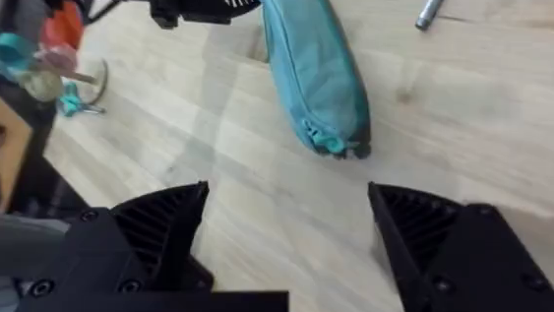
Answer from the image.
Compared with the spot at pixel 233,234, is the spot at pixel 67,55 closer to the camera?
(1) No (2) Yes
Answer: (1)
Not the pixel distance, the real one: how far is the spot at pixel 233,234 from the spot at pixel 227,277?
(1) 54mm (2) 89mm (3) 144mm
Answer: (1)
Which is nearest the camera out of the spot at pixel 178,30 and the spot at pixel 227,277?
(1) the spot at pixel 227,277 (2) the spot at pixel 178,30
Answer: (1)
